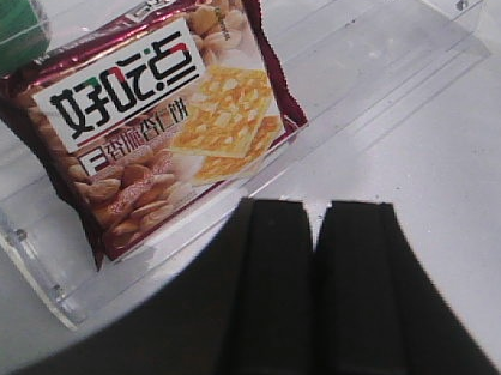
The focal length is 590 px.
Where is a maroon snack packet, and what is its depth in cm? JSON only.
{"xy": [166, 106], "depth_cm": 30.7}
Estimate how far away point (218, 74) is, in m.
0.323
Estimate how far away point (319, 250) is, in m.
0.103
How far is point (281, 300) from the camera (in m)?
0.085
